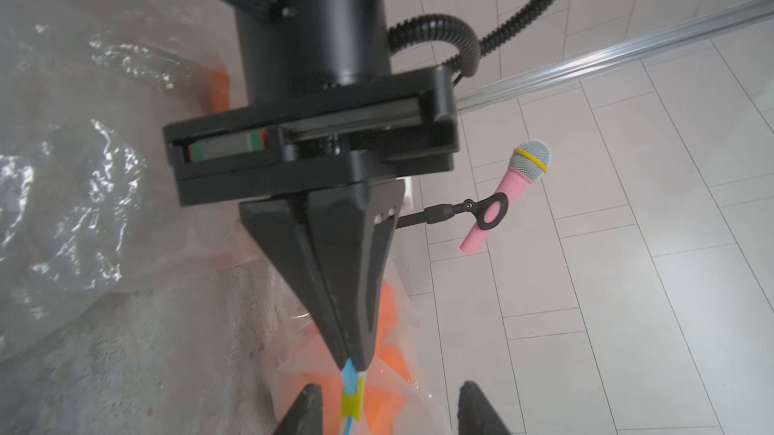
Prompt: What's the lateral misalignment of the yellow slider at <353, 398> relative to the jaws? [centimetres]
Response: Left: 1.8 cm

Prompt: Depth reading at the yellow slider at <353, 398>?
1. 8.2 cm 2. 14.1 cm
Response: 2.

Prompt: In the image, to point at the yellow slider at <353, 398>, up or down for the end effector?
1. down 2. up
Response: 1.

